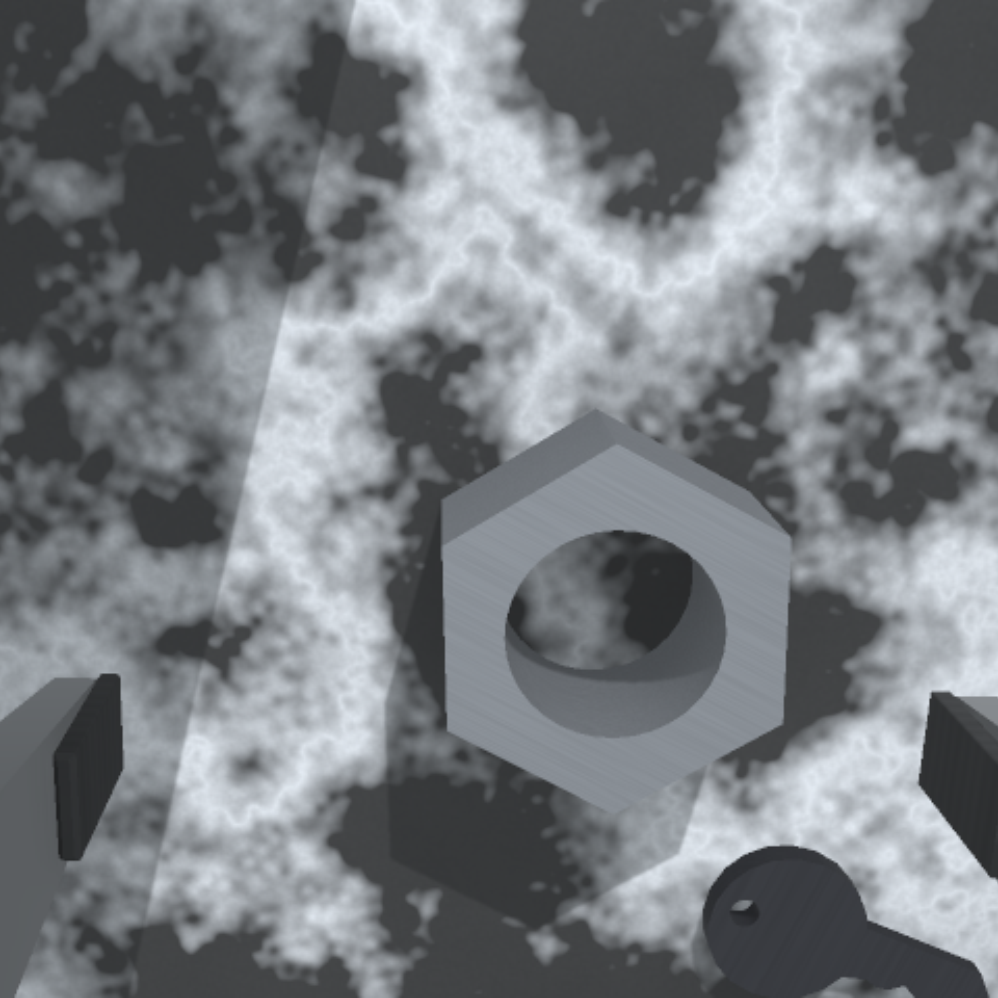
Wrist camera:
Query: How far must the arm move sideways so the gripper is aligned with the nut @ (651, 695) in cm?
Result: Right 1.9 cm
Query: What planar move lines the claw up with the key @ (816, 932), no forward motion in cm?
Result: Right 4.5 cm, down 5.5 cm
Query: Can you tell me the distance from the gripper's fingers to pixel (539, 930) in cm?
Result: Roughly 8.0 cm
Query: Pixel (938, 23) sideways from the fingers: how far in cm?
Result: Right 5.0 cm
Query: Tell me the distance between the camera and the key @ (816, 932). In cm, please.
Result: Roughly 17.4 cm
